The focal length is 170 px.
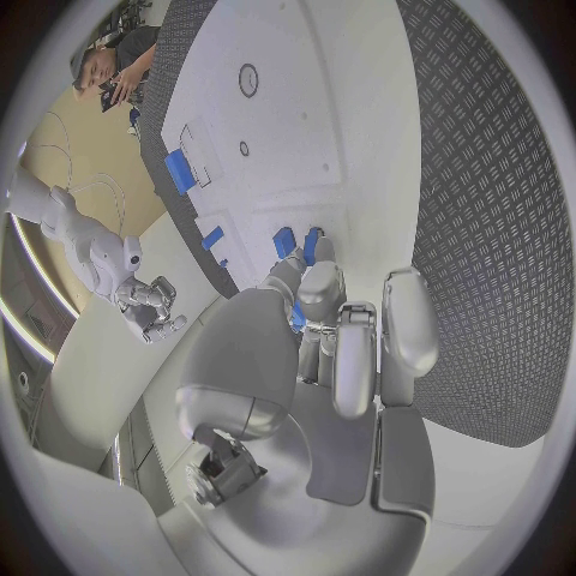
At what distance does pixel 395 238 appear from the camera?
101mm

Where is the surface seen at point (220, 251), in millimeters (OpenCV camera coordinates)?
(-136, -60, 297)

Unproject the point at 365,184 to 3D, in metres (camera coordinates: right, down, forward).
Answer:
(0.049, -0.056, 0.093)

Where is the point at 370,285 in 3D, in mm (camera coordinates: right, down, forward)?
(73, -4, 139)

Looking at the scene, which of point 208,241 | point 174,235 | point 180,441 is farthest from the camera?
point 174,235

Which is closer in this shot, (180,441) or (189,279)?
(180,441)

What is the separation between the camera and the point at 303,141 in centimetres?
9.5

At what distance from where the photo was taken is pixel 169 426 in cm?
85.1

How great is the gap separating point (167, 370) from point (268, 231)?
1.581m

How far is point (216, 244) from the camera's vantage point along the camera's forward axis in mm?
288

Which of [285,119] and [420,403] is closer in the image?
[285,119]

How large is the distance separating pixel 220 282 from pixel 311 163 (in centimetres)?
46.0

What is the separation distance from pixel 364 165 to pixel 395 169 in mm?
20

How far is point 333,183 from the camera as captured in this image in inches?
4.02

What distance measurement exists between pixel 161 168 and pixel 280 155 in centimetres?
41.2

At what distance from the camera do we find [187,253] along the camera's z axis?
1.238 metres

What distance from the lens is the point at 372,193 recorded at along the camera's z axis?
9.4 centimetres

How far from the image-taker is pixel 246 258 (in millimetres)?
254

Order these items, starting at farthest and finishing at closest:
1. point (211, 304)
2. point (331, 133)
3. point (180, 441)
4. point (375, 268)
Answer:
point (211, 304), point (180, 441), point (375, 268), point (331, 133)

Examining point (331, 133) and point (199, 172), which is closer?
point (331, 133)

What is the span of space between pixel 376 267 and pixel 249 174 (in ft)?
0.456

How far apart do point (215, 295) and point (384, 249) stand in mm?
1692

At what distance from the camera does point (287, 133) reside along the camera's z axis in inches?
3.84
